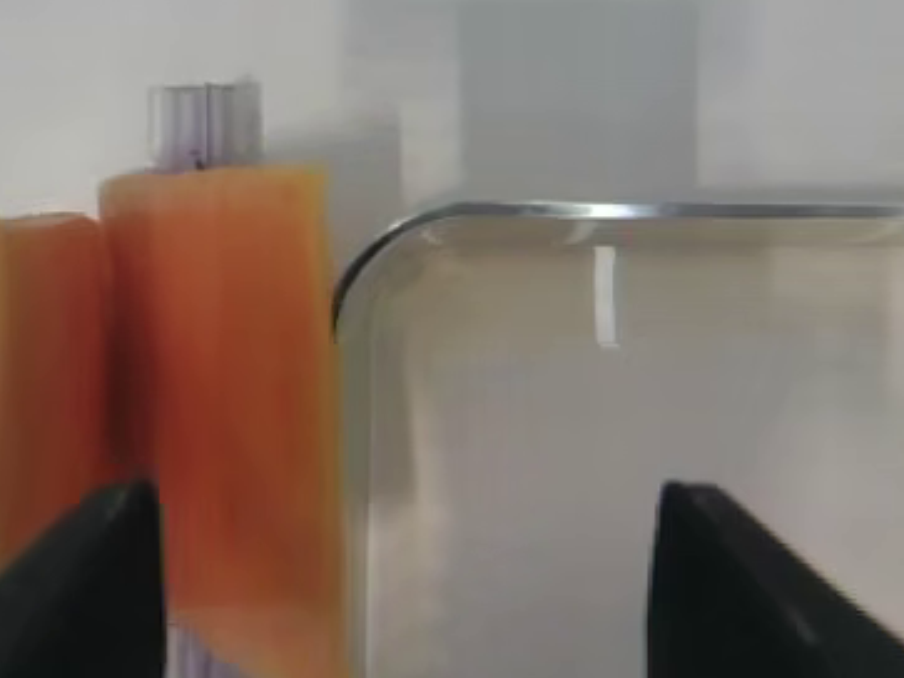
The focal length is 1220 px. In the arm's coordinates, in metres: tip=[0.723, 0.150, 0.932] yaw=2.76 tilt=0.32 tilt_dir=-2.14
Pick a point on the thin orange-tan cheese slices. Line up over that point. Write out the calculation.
Thin orange-tan cheese slices: pixel (155, 417)
Where the gripper would land: (358, 345)
Gap right in the image ≈ -0.038 m
Gap up in the image ≈ -0.008 m
Image right, in the arm's axes = (cos(yaw), sin(yaw)) = (cos(2.76), sin(2.76)) = (-0.928, 0.372)
Image up, in the arm's axes = (-sin(yaw), cos(yaw)) = (-0.372, -0.928)
Move = gap right × image right + gap up × image up = -0.038 × (-0.928, 0.372) + (-0.008) × (-0.372, -0.928) = (0.038, -0.007) m
Target = tip + move = (0.723, 0.150) + (0.038, -0.007) = (0.761, 0.143) m
Distance to move = √(0.038² + (-0.007)²) = 0.039 m
Lined up already (within 0.02 m)? 0.039 ≥ 0.02, so no
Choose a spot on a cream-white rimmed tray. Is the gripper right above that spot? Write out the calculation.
Cream-white rimmed tray: pixel (422, 235)
Where the gripper would land: (358, 345)
Gap right in the image ≈ 0.014 m
Gap up in the image ≈ 0.023 m
Image right, in the arm's axes = (cos(yaw), sin(yaw)) = (cos(2.76), sin(2.76)) = (-0.928, 0.372)
Image up, in the arm's axes = (-sin(yaw), cos(yaw)) = (-0.372, -0.928)
Move = gap right × image right + gap up × image up = 0.014 × (-0.928, 0.372) + 0.023 × (-0.372, -0.928) = (-0.022, -0.016) m
Target = tip + move = (0.723, 0.150) + (-0.022, -0.016) = (0.701, 0.134) m
Distance to move = √((-0.022)² + (-0.016)²) = 0.027 m
Lined up (within 0.02 m)? 0.027 ≥ 0.02, so no
